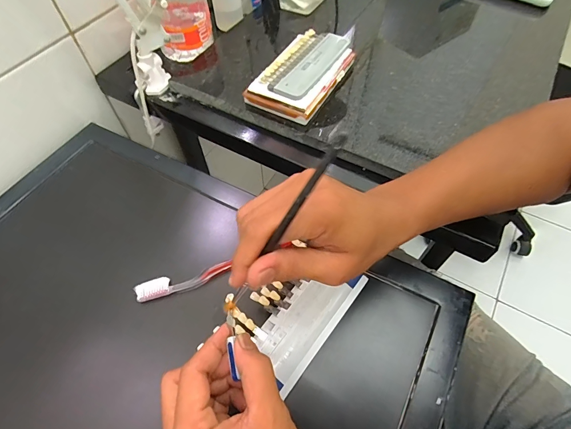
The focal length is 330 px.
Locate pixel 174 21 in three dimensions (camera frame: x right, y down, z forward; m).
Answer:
(-0.167, -0.288, 0.502)

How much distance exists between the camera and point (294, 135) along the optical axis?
0.425 meters

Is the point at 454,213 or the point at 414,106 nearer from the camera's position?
the point at 454,213

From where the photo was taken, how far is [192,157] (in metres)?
0.808

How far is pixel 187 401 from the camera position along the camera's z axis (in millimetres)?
219

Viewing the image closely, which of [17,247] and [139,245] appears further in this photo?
[139,245]

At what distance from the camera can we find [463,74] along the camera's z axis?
0.478m

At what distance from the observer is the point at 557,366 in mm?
1030

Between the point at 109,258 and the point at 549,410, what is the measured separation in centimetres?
66.3

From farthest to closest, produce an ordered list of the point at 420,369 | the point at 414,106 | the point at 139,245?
the point at 139,245
the point at 414,106
the point at 420,369

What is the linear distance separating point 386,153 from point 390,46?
4.588 feet

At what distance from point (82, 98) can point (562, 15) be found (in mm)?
832

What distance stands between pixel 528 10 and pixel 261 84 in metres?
0.510

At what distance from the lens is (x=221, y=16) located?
566 mm

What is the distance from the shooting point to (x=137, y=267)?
559 millimetres

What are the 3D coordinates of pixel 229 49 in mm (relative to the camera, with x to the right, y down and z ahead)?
(-103, -304, 619)

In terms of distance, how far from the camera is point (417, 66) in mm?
478

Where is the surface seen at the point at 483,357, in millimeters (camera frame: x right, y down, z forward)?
(284, 205, 467)

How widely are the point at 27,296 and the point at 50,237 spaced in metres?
0.088

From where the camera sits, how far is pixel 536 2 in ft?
1.914

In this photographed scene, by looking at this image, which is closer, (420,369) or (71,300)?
(420,369)

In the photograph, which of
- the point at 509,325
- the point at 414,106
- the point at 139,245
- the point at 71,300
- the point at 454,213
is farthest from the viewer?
the point at 509,325

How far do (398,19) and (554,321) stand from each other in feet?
4.206
